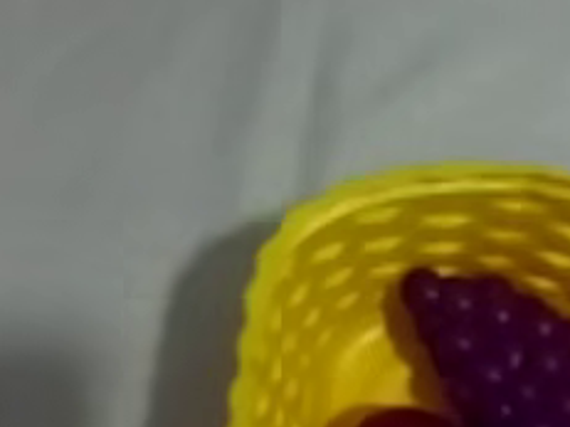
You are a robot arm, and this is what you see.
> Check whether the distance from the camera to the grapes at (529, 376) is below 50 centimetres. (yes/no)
Yes.
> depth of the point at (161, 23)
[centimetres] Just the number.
49.1
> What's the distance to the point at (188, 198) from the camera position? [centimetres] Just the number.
45.4
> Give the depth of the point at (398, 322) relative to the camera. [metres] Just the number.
0.405
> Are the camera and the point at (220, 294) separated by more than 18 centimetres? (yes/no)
Yes.
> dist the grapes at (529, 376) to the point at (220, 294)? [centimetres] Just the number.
14.5
